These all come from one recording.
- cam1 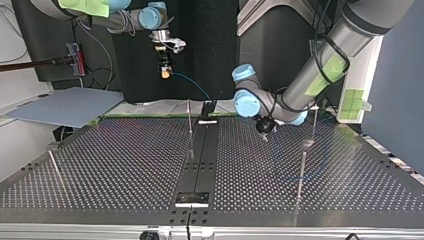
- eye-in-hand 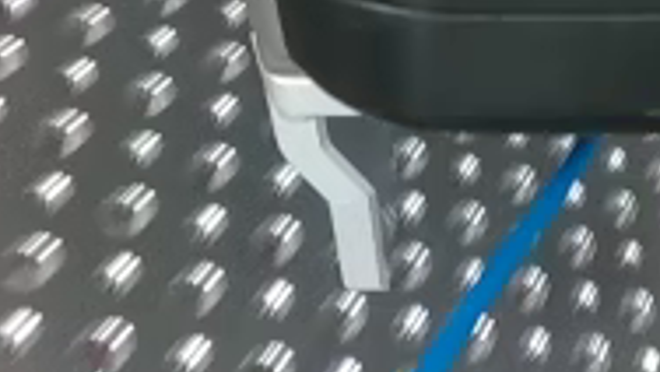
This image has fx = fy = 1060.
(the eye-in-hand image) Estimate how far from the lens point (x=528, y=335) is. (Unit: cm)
22.1 cm
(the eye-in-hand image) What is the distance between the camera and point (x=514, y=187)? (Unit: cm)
24.4 cm
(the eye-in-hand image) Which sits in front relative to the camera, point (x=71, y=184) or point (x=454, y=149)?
point (x=71, y=184)
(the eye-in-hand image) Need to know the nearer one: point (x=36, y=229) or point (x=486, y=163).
point (x=36, y=229)
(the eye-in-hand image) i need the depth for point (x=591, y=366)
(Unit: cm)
22.2 cm
